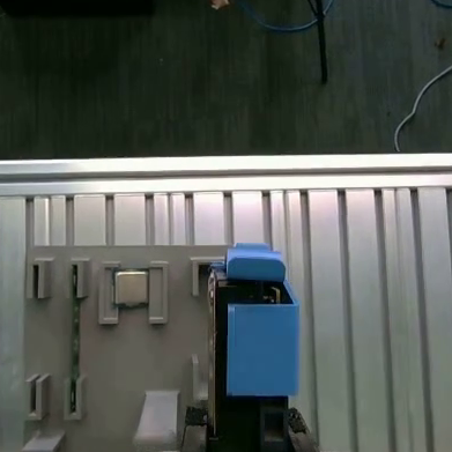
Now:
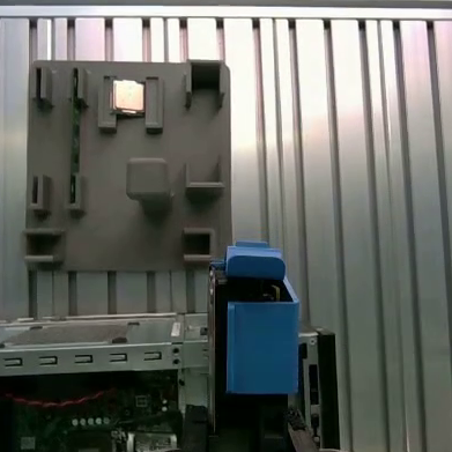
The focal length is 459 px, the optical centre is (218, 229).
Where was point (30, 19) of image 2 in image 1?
[27, 197]
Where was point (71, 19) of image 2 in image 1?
[69, 196]
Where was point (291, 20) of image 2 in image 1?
[304, 191]
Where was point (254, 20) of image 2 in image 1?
[264, 192]
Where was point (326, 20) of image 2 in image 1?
[340, 190]
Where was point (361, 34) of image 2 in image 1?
[377, 202]
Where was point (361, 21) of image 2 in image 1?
[377, 190]
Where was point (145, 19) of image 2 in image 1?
[148, 194]
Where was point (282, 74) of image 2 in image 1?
[294, 251]
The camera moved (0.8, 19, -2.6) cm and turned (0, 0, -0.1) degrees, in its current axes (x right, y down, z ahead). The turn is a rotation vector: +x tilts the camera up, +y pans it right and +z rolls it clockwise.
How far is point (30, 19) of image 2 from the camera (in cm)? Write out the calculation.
Match in image 1: (27, 197)
Lens distortion: small
Without the rotation = (27, 197) rotated by (0, 0, 0.1) degrees = (27, 197)
Disparity in y = 197 − 19 = 178 px
Pixels from centre = 197 − 229 = -32 px
Depth = (focal length × move down − pixels from centre × move ahead) ÷ disparity = (459 × 19 − (-32) × (-2.6)) ÷ 178 = (8721 − 83.2) ÷ 178 = 8637.8 ÷ 178 = 48.5 cm
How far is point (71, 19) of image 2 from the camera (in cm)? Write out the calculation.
Match in image 1: (69, 196)
Lens distortion: small
Without the rotation = (69, 196) rotated by (0, 0, 0.1) degrees = (69, 196)
Disparity in y = 196 − 19 = 177 px
Pixels from centre = 196 − 229 = -33 px
Depth = (focal length × move down − pixels from centre × move ahead) ÷ disparity = (459 × 19 − (-33) × (-2.6)) ÷ 177 = (8721 − 85.8) ÷ 177 = 8635.2 ÷ 177 = 48.8 cm
